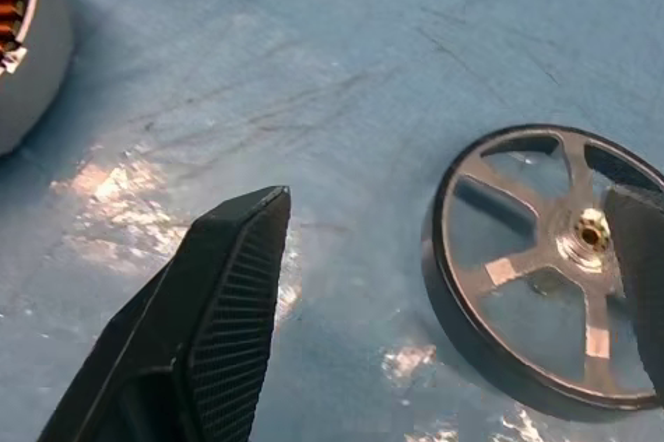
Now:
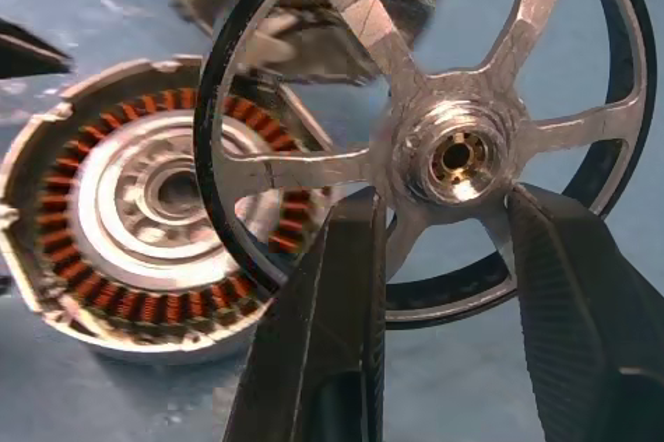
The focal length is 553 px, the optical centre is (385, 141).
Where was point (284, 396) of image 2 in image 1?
on the gripper
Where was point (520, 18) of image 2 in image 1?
moved
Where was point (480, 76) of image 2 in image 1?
moved
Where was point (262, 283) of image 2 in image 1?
on the gripper
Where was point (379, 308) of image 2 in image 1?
on the gripper
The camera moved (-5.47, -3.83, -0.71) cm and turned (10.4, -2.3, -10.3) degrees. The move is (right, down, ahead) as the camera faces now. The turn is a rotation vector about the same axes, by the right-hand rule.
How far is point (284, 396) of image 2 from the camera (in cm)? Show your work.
Same point in image 1: it moves with the camera, so can't triangulate
Estimated depth ≈ 5.9 cm
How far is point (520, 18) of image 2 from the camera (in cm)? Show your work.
Same point in image 1: it moved, so can't triangulate
Estimated depth ≈ 9.0 cm
